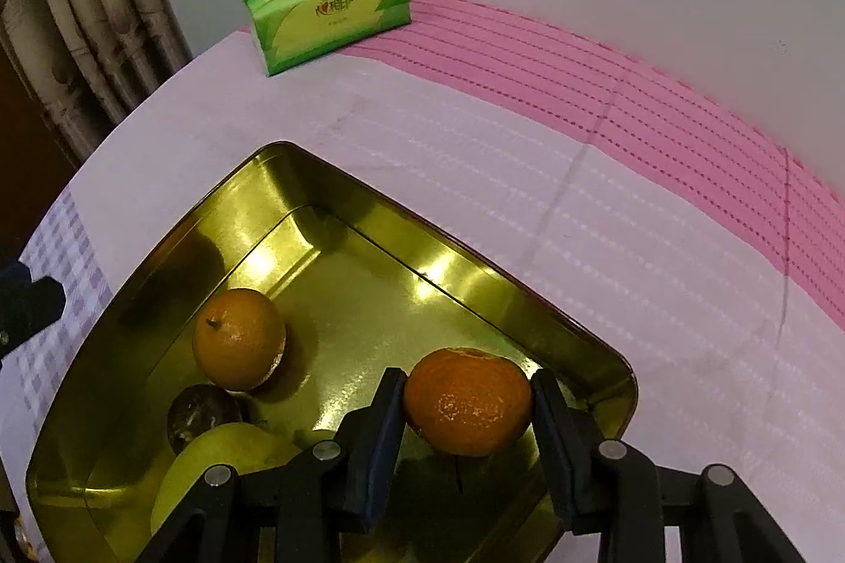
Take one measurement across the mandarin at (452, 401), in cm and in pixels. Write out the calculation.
True span ≈ 3.7 cm
Endpoints: (404, 397), (531, 408)
Span in pixels = √((531 - 404)² + (408 - 397)²) = 127 px
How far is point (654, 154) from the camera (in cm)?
21.1
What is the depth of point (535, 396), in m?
0.106
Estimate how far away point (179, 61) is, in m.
0.674
